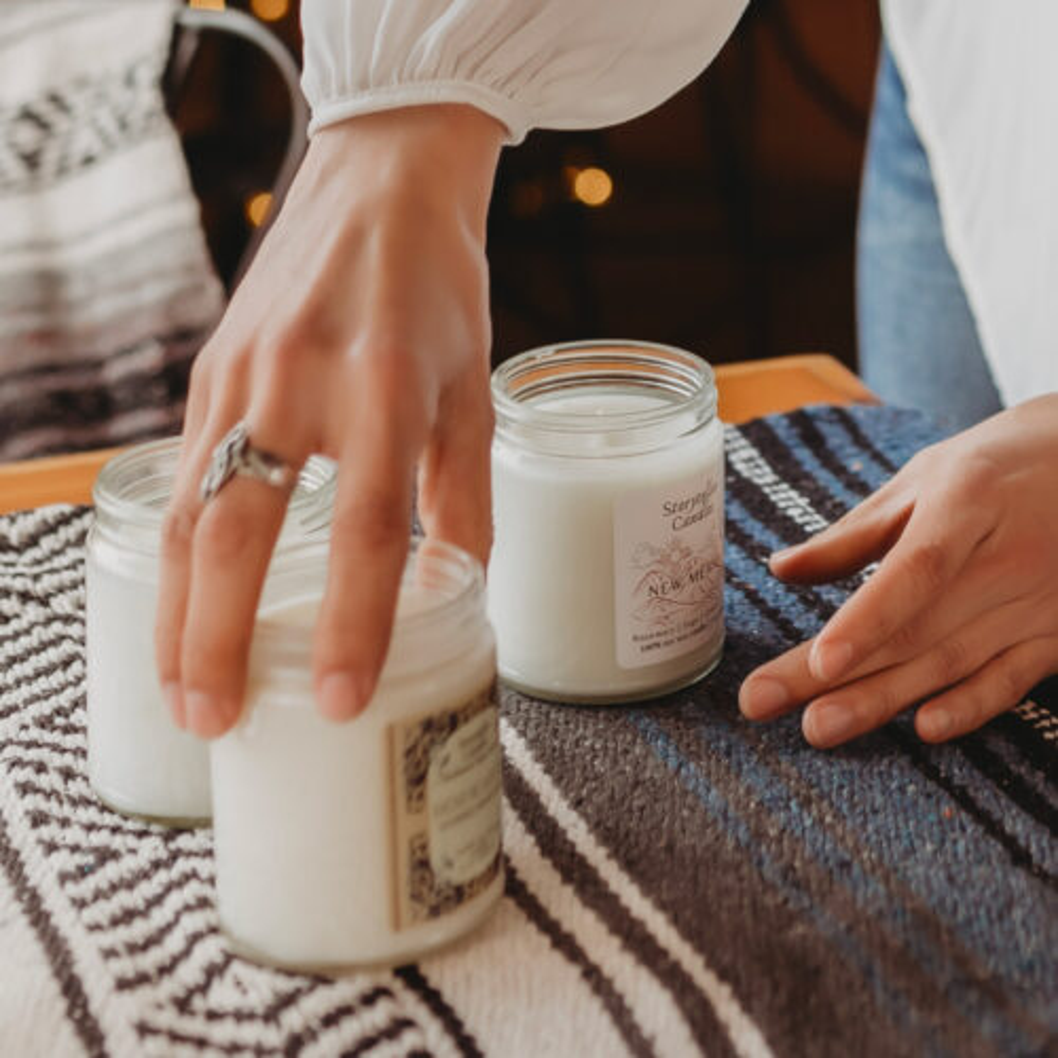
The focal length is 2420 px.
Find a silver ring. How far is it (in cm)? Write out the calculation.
Position in the image: (244, 464)
Opposite edges: (210, 462), (297, 472)
Size in the image = √((297 - 210)² + (472 - 462)²) = 88 px
True size ≈ 2.1 cm
Depth = focal length × true size / size in the image = 2420 × 2.1 / 88 = 57.8 cm
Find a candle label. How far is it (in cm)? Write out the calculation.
Position in the image: (445, 809)
Opposite edges: (428, 919), (462, 705)
Size in the image = √((462 - 428)² + (919 - 705)²) = 217 px
True size ≈ 5.2 cm
Depth = focal length × true size / size in the image = 2420 × 5.2 / 217 = 58.0 cm
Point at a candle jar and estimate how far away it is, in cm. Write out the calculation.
Position in the image: (362, 783)
Opposite edges: (307, 970), (434, 542)
Size in the image = √((434 - 307)² + (970 - 542)²) = 446 px
True size ≈ 10.7 cm
Depth = focal length × true size / size in the image = 2420 × 10.7 / 446 = 58.1 cm
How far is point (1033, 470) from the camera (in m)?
0.732
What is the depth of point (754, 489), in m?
0.864
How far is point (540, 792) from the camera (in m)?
0.668
